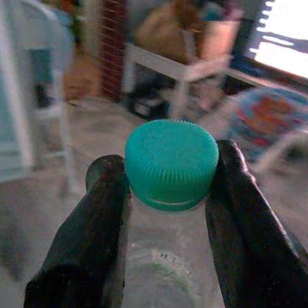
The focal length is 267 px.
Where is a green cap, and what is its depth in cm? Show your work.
Location: (172, 161)
Edges: (124, 160), (215, 171)
Size in pixels = sqrt((215 - 124)^2 + (171 - 160)^2) = 92 px
True size ≈ 2.7 cm
Distance from the camera = focal length * true size / size in pixels = 267 * 2.7 / 92 = 7.8 cm
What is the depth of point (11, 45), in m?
0.599
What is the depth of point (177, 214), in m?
0.086
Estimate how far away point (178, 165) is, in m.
0.074
